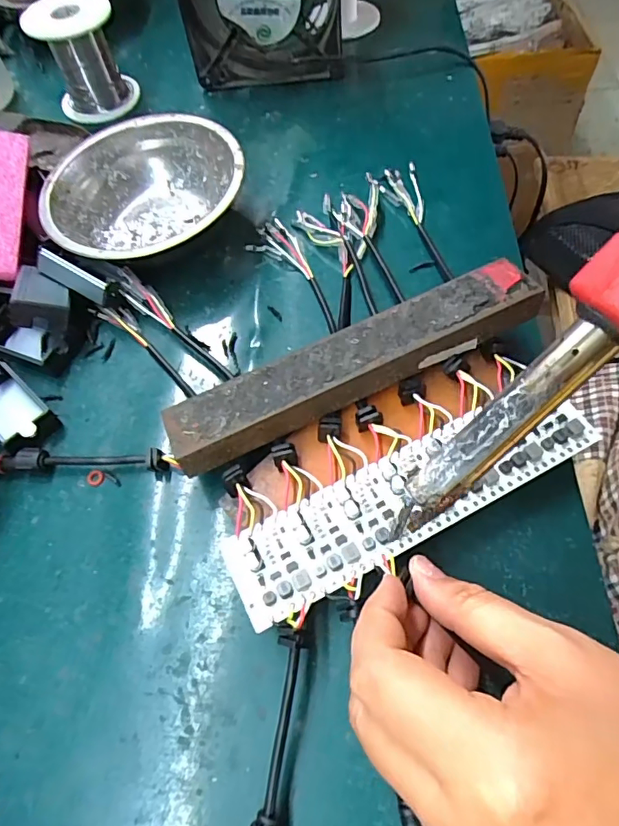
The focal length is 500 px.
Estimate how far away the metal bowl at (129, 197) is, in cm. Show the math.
Edges: (43, 229), (241, 147)
True span ~ 14.1 cm
Span in pixels = sqrt((241 - 43)**2 + (229 - 147)**2) = 214 px
Depth = focal length * true span / span in pixels = 500 * 14.1 / 214 = 32.9 cm
